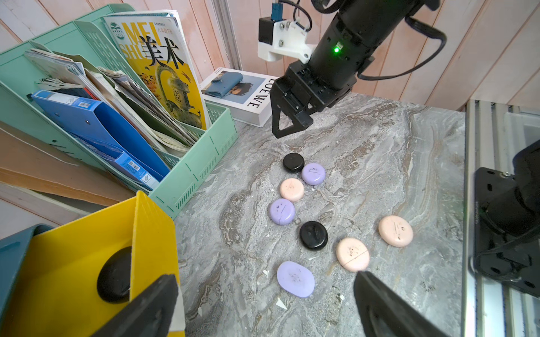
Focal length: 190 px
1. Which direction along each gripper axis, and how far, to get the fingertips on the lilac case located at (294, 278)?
Right: 4.5 centimeters, down: 17.8 centimeters and forward: 12.6 centimeters.
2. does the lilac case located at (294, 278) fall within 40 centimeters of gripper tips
Yes.
